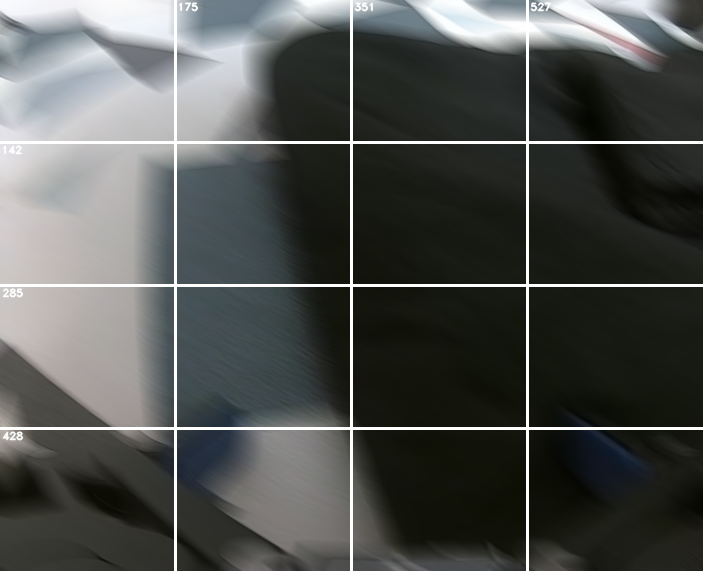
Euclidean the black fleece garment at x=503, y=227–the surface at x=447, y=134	5.6 centimeters
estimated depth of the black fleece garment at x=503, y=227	18.0 centimeters
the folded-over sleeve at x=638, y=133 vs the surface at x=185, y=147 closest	The folded-over sleeve at x=638, y=133
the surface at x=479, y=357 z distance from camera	15.1 centimeters
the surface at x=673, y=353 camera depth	15.1 centimeters
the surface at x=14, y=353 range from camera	17.0 centimeters
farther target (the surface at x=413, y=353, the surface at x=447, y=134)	The surface at x=447, y=134
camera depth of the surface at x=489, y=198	18.8 centimeters
